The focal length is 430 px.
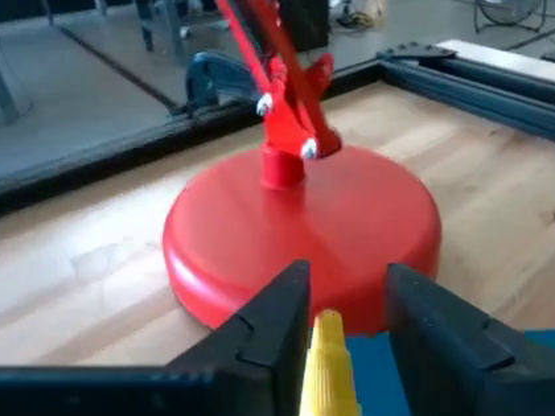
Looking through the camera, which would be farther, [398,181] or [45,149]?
[45,149]

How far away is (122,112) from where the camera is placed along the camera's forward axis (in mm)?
2601

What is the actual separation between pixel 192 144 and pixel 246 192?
0.124 meters

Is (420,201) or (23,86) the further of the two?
(23,86)

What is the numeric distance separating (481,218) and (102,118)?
8.547 ft

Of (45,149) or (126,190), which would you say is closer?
(126,190)

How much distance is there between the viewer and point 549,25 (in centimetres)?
326.4

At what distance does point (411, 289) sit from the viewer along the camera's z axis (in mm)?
86

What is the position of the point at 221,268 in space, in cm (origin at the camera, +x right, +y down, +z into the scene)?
(-2.5, 2.7, 19.5)

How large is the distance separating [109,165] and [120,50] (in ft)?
12.383

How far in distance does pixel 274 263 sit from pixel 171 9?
3.338 metres

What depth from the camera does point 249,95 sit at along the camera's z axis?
374 millimetres

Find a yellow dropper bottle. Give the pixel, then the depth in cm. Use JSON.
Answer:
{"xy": [327, 363], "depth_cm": 9.5}

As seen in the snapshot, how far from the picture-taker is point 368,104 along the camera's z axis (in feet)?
1.309

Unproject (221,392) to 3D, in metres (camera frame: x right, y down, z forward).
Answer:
(-0.005, 0.015, 0.035)

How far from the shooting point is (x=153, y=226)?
0.269 metres

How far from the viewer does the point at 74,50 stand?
3737 millimetres

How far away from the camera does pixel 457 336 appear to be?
0.217 ft
